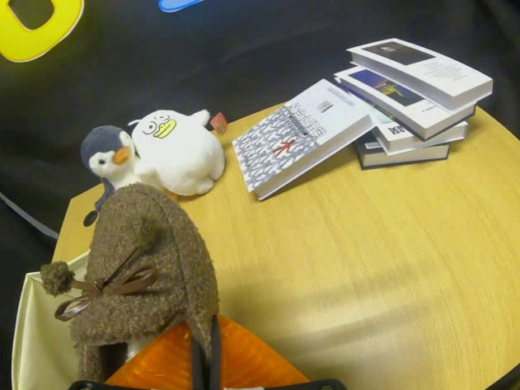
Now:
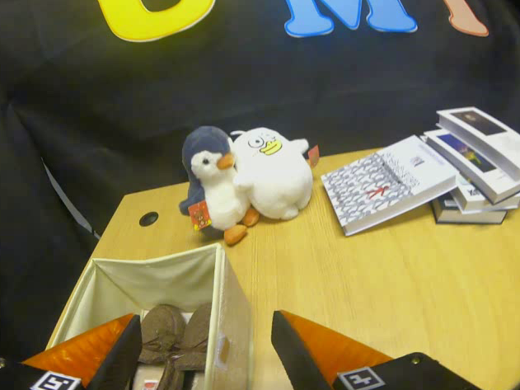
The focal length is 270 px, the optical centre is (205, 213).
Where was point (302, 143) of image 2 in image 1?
[202, 115]
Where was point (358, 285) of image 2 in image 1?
[275, 252]
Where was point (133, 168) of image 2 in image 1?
[69, 173]
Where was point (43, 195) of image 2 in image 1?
[2, 218]
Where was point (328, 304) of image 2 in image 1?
[247, 276]
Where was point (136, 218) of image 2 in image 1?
[81, 220]
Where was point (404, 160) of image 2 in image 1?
[311, 108]
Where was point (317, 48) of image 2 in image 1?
[199, 16]
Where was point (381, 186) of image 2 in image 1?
[288, 141]
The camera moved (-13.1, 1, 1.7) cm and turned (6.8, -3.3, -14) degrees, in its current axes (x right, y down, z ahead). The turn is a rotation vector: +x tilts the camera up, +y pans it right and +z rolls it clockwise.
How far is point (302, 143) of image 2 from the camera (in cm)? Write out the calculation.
In image 1: (202, 115)
Lens distortion: too large to triangulate
Depth by eye ≈ 51.6 cm
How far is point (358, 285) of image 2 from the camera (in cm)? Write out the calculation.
In image 1: (275, 252)
Lens distortion: too large to triangulate
Depth by eye ≈ 35.0 cm
